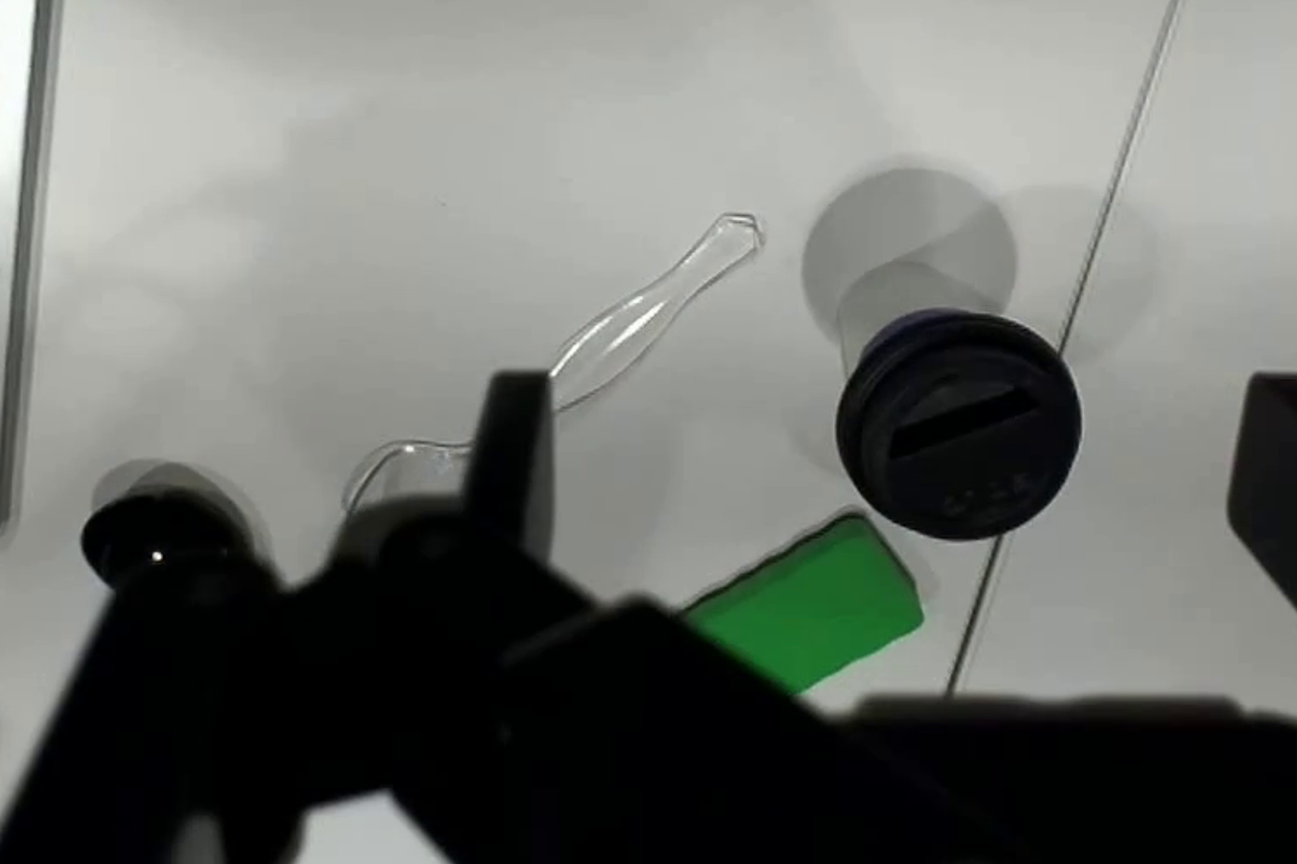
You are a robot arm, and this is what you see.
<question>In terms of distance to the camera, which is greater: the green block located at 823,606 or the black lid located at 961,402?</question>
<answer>The green block sits farther back.</answer>
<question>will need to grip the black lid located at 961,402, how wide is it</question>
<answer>7.6cm, roughly.</answer>
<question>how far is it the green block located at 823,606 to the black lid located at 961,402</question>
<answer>It comes to 16.6cm.</answer>
